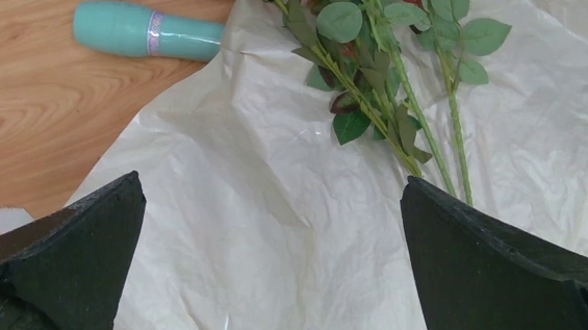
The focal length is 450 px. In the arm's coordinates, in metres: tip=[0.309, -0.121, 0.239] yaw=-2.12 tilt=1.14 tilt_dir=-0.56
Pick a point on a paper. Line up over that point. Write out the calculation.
Paper: at (270, 288)
Where the gripper would land: (267, 220)
Gap right in the picture ≈ 0.002 m
Gap up in the picture ≈ -0.050 m
Picture right, in the arm's axes = (cos(yaw), sin(yaw)) = (cos(-2.12), sin(-2.12)) = (-0.522, -0.853)
Picture up, in the arm's axes = (-sin(yaw), cos(yaw)) = (0.853, -0.522)
Move = gap right × picture right + gap up × picture up = 0.002 × (-0.522, -0.853) + (-0.050) × (0.853, -0.522) = (-0.044, 0.024) m
Target = tip + move = (0.309, -0.121) + (-0.044, 0.024) = (0.265, -0.097) m
Length of the move = √((-0.044)² + 0.024²) = 0.050 m
Lined up already (within 0.02 m)? 0.050 ≥ 0.02, so no
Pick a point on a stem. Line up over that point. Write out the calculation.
Stem: at (441, 54)
Where the gripper would land: (267, 220)
Gap right in the picture ≈ 0.143 m
Gap up in the picture ≈ 0.136 m
Picture right, in the arm's axes = (cos(yaw), sin(yaw)) = (cos(-2.12), sin(-2.12)) = (-0.522, -0.853)
Picture up, in the arm's axes = (-sin(yaw), cos(yaw)) = (0.853, -0.522)
Move = gap right × picture right + gap up × picture up = 0.143 × (-0.522, -0.853) + 0.136 × (0.853, -0.522) = (0.041, -0.193) m
Target = tip + move = (0.309, -0.121) + (0.041, -0.193) = (0.350, -0.314) m
Length of the move = √(0.041² + (-0.193)²) = 0.197 m
Lined up already (within 0.02 m)? 0.197 ≥ 0.02, so no
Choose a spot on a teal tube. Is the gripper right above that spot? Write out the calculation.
Teal tube: at (120, 28)
Where the gripper would land: (267, 220)
Gap right in the picture ≈ -0.118 m
Gap up in the picture ≈ 0.147 m
Picture right, in the arm's axes = (cos(yaw), sin(yaw)) = (cos(-2.12), sin(-2.12)) = (-0.522, -0.853)
Picture up, in the arm's axes = (-sin(yaw), cos(yaw)) = (0.853, -0.522)
Move = gap right × picture right + gap up × picture up = -0.118 × (-0.522, -0.853) + 0.147 × (0.853, -0.522) = (0.187, 0.024) m
Target = tip + move = (0.309, -0.121) + (0.187, 0.024) = (0.496, -0.097) m
Length of the move = √(0.187² + 0.024²) = 0.189 m
Lined up (within 0.02 m)? 0.189 ≥ 0.02, so no
